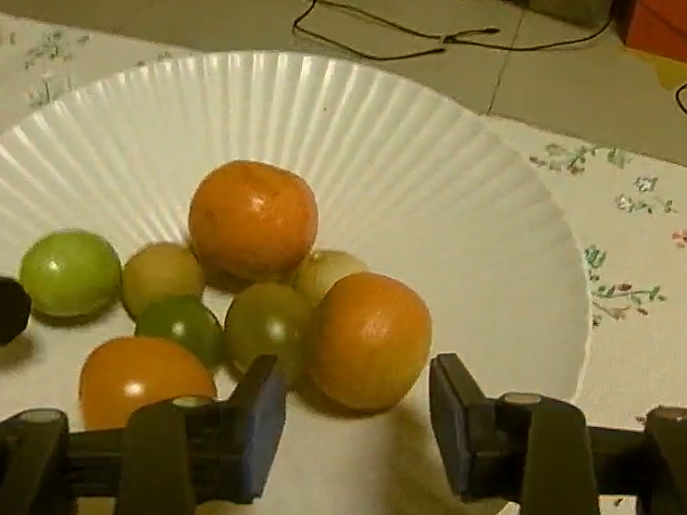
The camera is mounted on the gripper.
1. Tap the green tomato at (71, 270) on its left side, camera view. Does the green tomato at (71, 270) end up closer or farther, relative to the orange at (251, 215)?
closer
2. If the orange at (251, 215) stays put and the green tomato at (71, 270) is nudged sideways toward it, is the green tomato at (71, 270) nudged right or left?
right
